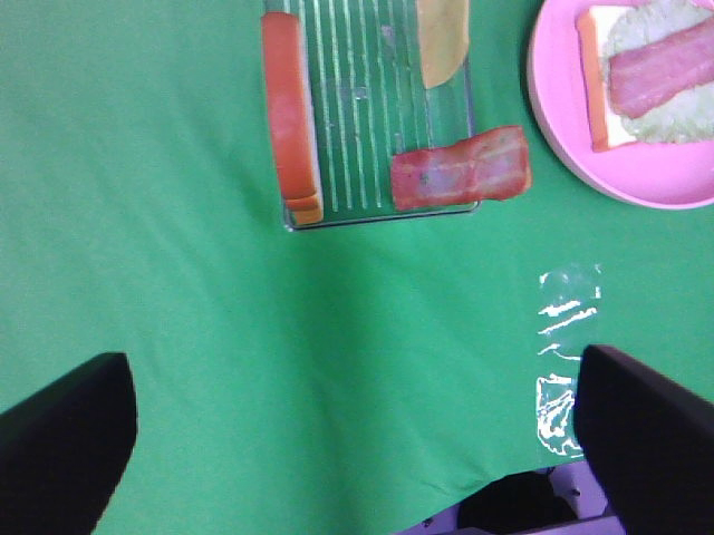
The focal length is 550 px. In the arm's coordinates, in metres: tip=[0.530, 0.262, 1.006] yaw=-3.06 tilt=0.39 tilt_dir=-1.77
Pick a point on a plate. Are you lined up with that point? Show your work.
Plate: pixel (655, 175)
Spot straight below the gripper: (304, 289)
Gap right in the picture ≈ 0.268 m
Gap up in the picture ≈ 0.089 m
Picture right, in the arm's axes = (cos(yaw), sin(yaw)) = (cos(-3.06), sin(-3.06)) = (-0.997, -0.082)
Picture up, in the arm's axes = (-sin(yaw), cos(yaw)) = (0.082, -0.997)
Move = gap right * picture right + gap up * picture up = 0.268 * (-0.997, -0.082) + 0.089 * (0.082, -0.997) = (-0.260, -0.111) m
New position = tip + move = (0.530, 0.262) + (-0.260, -0.111) = (0.270, 0.151) m
Distance to move = sqrt((-0.260)^2 + (-0.111)^2) = 0.283 m
Lined up (within 0.02 m)? 0.283 >= 0.02, so no
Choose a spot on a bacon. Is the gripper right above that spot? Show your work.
Bacon: pixel (486, 166)
Spot straight below the gripper: (304, 289)
Gap right in the picture ≈ 0.112 m
Gap up in the picture ≈ 0.083 m
Picture right, in the arm's axes = (cos(yaw), sin(yaw)) = (cos(-3.06), sin(-3.06)) = (-0.997, -0.082)
Picture up, in the arm's axes = (-sin(yaw), cos(yaw)) = (0.082, -0.997)
Move = gap right * picture right + gap up * picture up = 0.112 * (-0.997, -0.082) + 0.083 * (0.082, -0.997) = (-0.105, -0.092) m
New position = tip + move = (0.530, 0.262) + (-0.105, -0.092) = (0.425, 0.170) m
Distance to move = sqrt((-0.105)^2 + (-0.092)^2) = 0.140 m
Lined up (within 0.02 m)? 0.140 >= 0.02, so no
